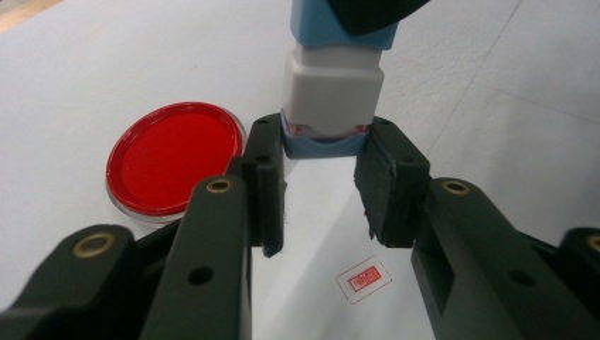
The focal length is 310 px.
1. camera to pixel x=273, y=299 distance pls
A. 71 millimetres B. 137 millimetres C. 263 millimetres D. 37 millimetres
B
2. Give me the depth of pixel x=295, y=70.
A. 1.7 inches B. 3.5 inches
B
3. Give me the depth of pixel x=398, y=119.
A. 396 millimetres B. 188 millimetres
B
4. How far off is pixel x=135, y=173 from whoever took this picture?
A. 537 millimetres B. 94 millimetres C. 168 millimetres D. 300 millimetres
C
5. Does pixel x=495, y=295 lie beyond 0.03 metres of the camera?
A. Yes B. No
A
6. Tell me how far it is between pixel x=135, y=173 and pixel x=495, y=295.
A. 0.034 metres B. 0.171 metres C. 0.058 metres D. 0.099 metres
B
